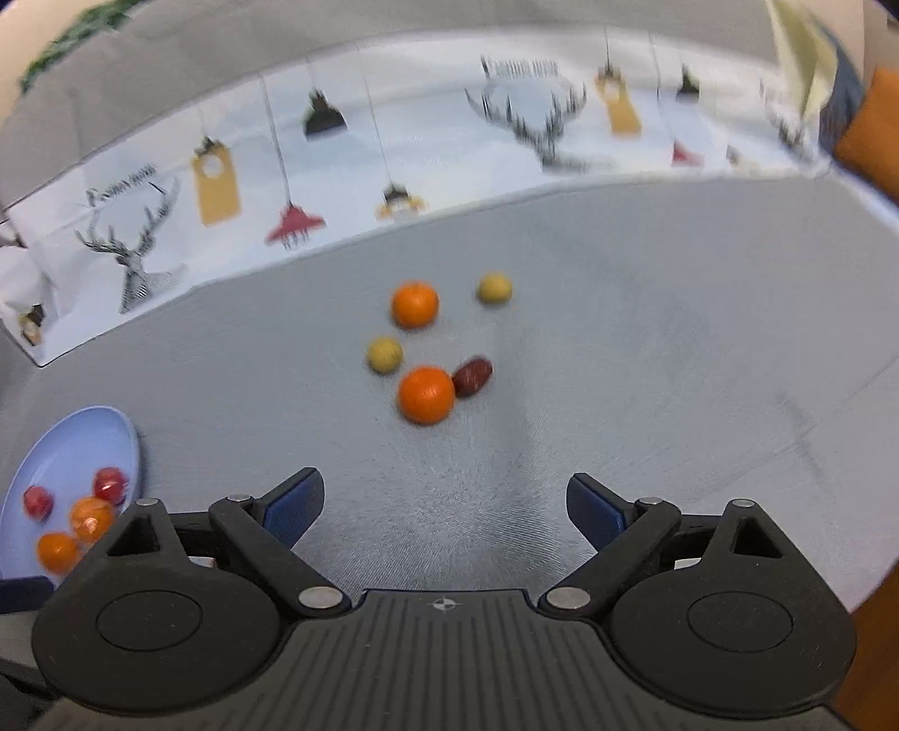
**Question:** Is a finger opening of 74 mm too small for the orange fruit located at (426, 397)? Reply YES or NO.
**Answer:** NO

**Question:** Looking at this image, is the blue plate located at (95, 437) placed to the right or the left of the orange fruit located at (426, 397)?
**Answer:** left

